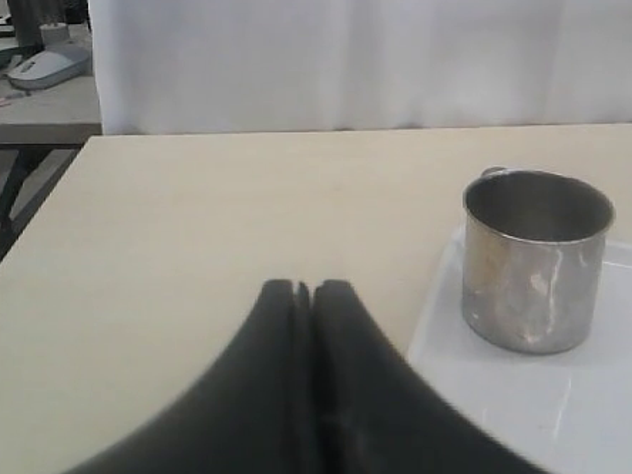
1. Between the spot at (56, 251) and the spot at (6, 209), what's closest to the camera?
The spot at (56, 251), by the look of it.
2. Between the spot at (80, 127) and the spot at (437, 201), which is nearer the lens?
The nearer one is the spot at (437, 201).
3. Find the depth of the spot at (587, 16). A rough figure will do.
63 cm from the camera.
